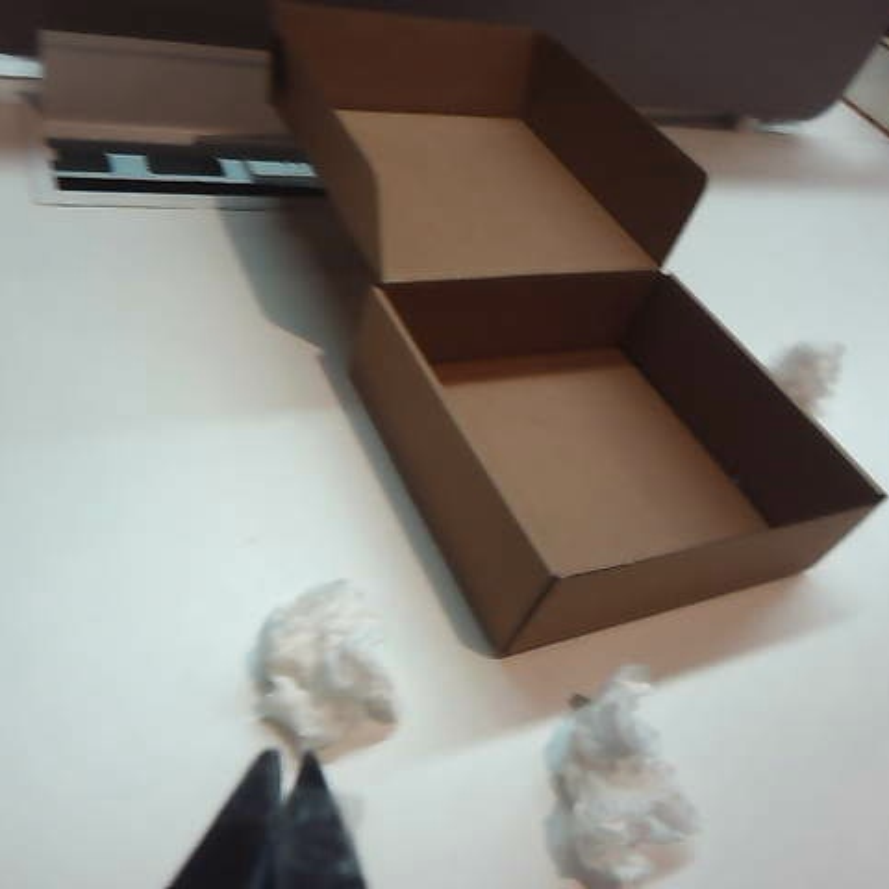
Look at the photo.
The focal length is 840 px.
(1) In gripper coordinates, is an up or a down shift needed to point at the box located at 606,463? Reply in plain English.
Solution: To aim directly at the box located at 606,463, the end effector must shift, in its own frame, down.
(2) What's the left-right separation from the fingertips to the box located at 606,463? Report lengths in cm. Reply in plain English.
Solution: The left/right displacement of the box located at 606,463 relative to the tool tip is 13.8 centimetres right.
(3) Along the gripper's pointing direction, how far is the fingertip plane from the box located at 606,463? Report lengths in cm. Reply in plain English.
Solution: The forward offset of the box located at 606,463 from the gripper's fingertips along the gripper's pointing direction is 34.2 centimetres.
